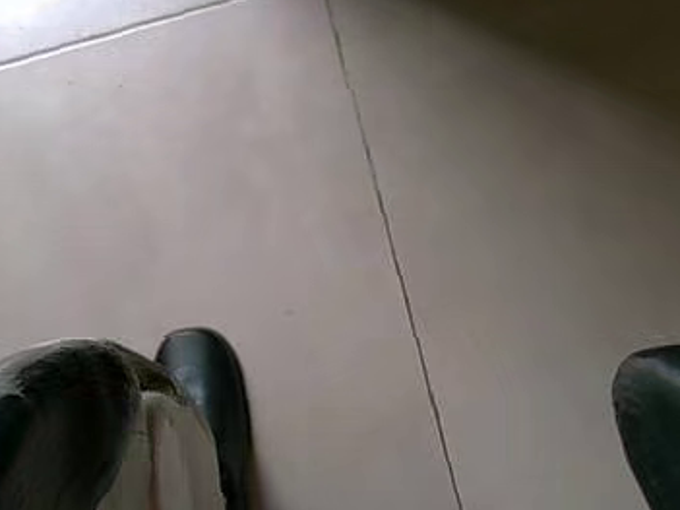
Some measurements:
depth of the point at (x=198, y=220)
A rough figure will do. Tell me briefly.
Depth: 639 millimetres.
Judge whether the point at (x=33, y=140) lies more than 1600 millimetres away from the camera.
No
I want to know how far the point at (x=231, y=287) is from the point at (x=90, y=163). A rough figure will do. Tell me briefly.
Estimated: 156 millimetres.
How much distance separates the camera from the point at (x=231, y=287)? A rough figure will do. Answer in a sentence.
It's 637 millimetres away.
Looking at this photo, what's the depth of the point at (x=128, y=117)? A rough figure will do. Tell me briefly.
Close to 643 millimetres.
